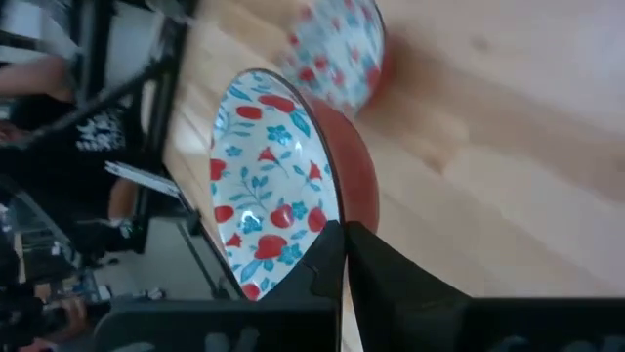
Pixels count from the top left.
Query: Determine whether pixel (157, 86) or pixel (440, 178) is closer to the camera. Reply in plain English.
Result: From the camera's viewpoint, the closer of pixel (157, 86) and pixel (440, 178) is pixel (440, 178).
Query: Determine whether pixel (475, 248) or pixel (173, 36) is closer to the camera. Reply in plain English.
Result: From the camera's viewpoint, the closer of pixel (475, 248) and pixel (173, 36) is pixel (475, 248).
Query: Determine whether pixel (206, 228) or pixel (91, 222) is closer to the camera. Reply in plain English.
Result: From the camera's viewpoint, the closer of pixel (206, 228) and pixel (91, 222) is pixel (206, 228).
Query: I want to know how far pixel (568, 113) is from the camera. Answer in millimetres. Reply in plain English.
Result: From the look of it, pixel (568, 113) is 206 millimeters from the camera.
